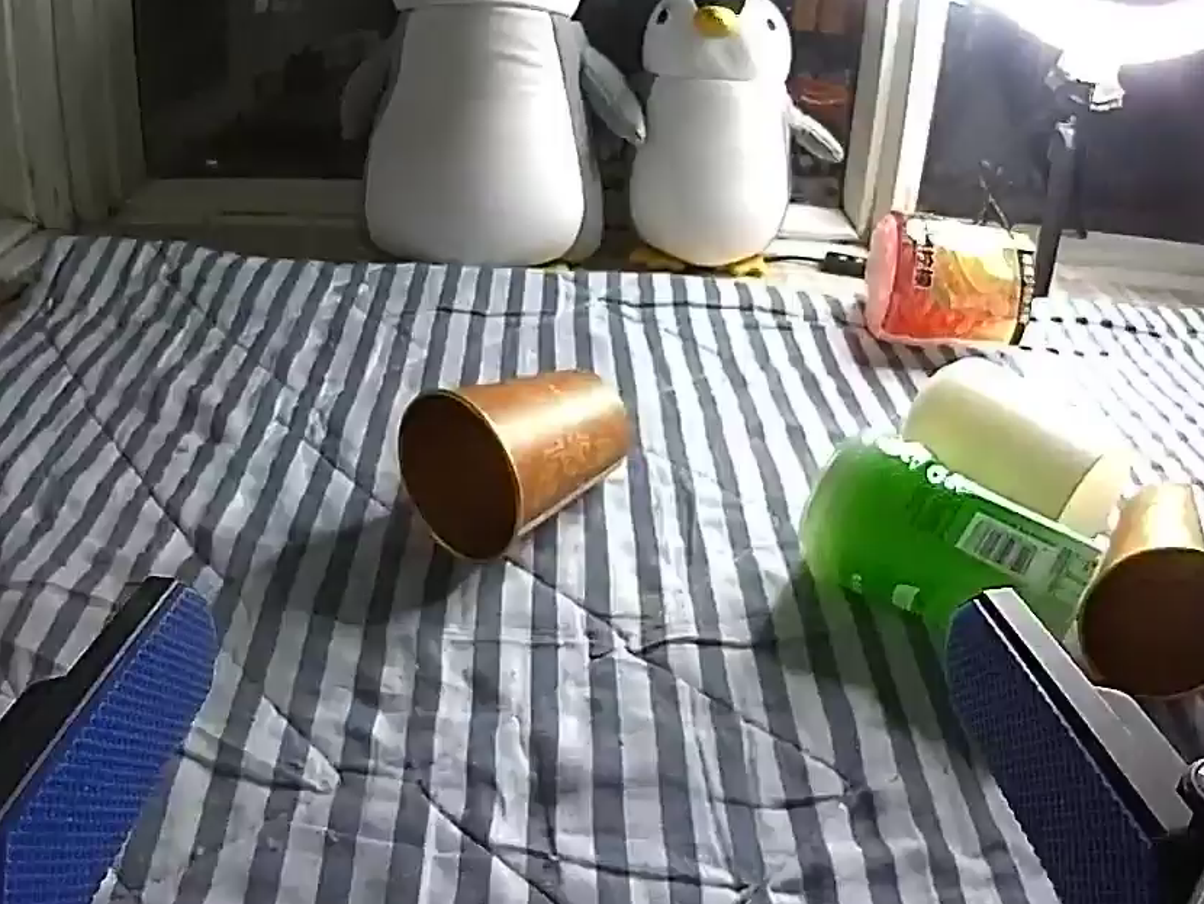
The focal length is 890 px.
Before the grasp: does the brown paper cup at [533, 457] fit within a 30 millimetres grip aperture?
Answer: nope
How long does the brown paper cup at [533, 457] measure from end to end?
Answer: 101 millimetres
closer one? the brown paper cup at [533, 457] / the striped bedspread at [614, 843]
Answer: the striped bedspread
